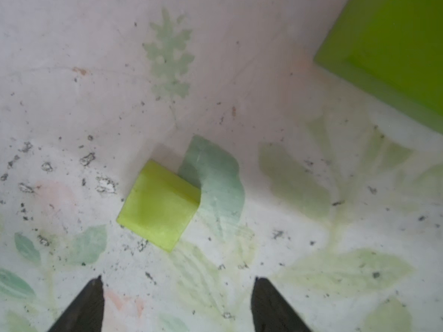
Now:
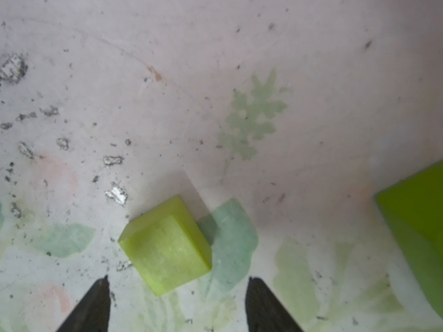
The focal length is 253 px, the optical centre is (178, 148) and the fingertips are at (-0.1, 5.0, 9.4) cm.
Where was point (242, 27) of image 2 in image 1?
out of view
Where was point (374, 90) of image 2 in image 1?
out of view
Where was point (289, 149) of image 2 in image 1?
[214, 64]
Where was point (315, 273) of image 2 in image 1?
[304, 163]
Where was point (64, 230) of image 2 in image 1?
[84, 238]
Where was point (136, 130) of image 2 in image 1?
[90, 124]
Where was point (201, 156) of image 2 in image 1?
[149, 115]
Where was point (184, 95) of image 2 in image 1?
[109, 73]
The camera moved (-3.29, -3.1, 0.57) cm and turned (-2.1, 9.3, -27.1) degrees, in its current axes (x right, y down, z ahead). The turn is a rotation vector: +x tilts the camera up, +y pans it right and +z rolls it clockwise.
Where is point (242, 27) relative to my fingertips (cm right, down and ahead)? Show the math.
Same point in image 1: out of view, so can't triangulate
Depth ≈ 9.5 cm
Right of the camera ≈ 2.4 cm
Down from the camera ≈ -4.3 cm
Offset = (right, down, depth) - fingertips = (2.4, -4.3, 9.5) - (-0.1, 5.0, 9.4) = (2.5, -9.3, 0.1) cm
Between the fingers? no
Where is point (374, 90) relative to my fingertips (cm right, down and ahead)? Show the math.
Same point in image 1: out of view, so can't triangulate
Depth ≈ 9.5 cm
Right of the camera = (x - centre x) · depth / focal length = (374 - 178) · 9.5 / 253 = 7.4 cm
Down from the camera = (y - centre y) · depth / focal length = (90 - 148) · 9.5 / 253 = -2.2 cm
Offset = (right, down, depth) - fingertips = (7.4, -2.2, 9.5) - (-0.1, 5.0, 9.4) = (7.5, -7.2, 0.1) cm
Between the fingers? no
